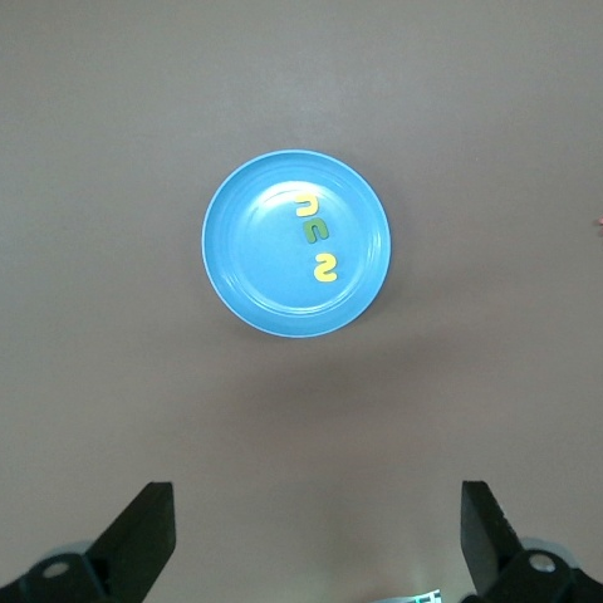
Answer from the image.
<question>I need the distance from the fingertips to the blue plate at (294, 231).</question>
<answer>392 mm</answer>
